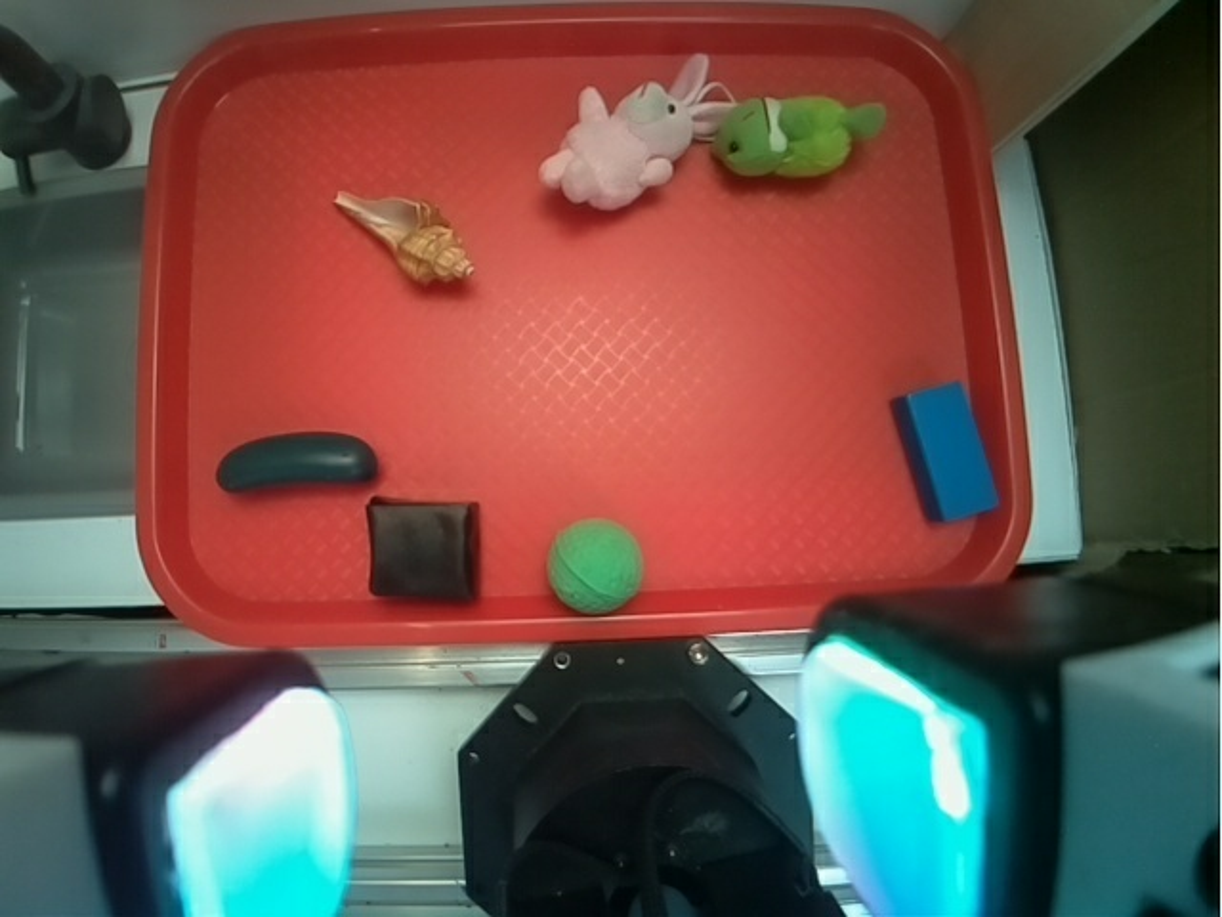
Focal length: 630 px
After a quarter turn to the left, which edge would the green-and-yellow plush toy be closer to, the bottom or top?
top

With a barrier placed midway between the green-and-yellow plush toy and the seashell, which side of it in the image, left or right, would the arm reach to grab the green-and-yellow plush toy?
right

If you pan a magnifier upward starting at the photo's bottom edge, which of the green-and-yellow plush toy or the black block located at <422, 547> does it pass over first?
the black block

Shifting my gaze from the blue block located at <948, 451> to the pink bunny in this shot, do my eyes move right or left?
left

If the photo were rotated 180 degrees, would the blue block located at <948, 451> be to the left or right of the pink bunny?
left

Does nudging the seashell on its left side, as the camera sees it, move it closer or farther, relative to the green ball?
closer

